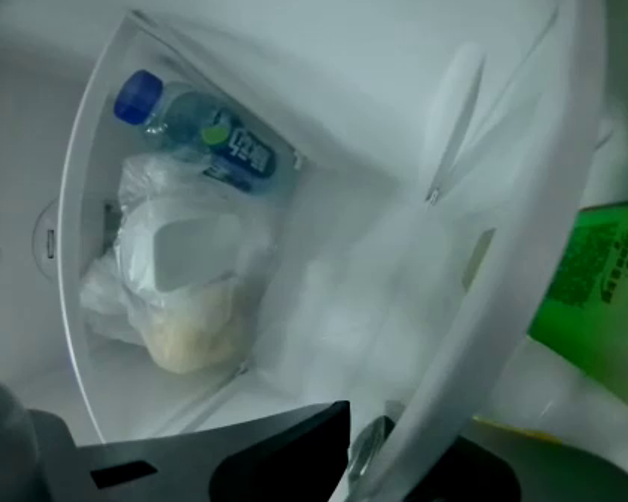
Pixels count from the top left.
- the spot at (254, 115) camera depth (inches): 8.9
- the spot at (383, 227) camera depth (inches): 12.1
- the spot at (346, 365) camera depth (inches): 13.1
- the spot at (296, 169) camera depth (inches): 13.4
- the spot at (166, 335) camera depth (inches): 9.4
